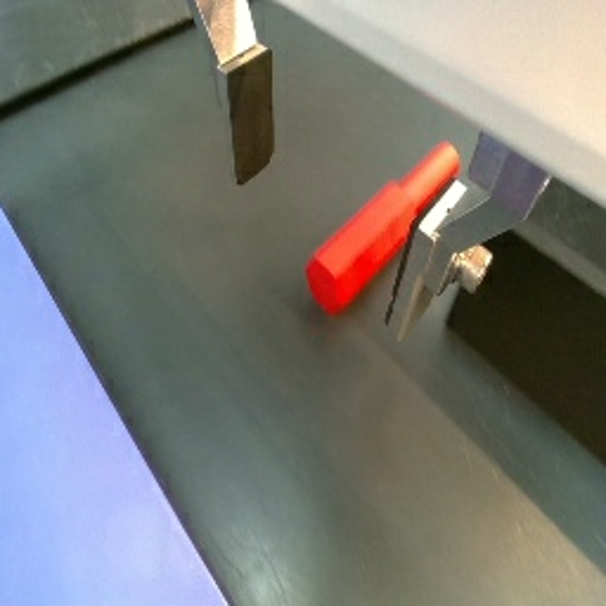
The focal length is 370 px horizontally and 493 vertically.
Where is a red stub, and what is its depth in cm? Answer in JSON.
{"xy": [365, 245], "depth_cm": 15.9}
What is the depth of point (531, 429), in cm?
14.0
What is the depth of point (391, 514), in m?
0.126
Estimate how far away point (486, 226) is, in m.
0.096
